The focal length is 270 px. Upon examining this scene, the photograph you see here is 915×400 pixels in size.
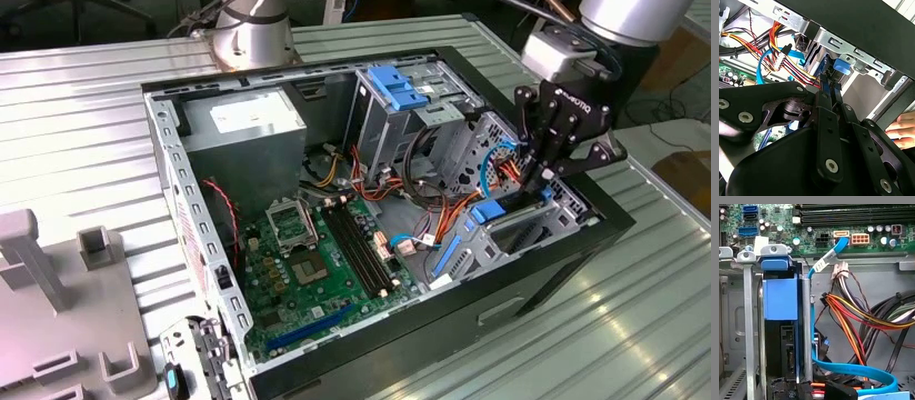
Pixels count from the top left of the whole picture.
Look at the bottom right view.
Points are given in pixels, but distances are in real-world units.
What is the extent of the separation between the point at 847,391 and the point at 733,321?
0.742 ft

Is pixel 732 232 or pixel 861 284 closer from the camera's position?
pixel 732 232

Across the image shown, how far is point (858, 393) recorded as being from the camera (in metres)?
0.130

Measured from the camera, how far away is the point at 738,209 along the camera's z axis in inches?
11.74

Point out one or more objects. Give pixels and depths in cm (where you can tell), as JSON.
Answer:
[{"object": "disk", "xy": [788, 350], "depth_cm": 17.4}, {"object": "flat light-blue data cable", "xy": [860, 371]}]

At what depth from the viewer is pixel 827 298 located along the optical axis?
277 mm

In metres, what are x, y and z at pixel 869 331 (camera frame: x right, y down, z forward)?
(0.050, 0.029, 0.271)

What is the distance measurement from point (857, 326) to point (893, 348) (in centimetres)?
7.0

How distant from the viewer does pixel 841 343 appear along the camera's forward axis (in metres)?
0.328

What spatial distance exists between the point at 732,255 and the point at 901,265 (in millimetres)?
215

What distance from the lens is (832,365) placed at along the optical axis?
221 mm

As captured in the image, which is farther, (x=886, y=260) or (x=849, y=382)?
(x=886, y=260)

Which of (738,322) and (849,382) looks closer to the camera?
(849,382)

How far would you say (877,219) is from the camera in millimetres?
304

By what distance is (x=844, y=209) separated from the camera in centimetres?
30.2

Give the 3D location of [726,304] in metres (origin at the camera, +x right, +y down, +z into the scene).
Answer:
(-0.113, 0.004, 0.317)

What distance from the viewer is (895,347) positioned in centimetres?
32.2

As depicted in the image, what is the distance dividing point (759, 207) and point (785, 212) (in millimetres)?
31
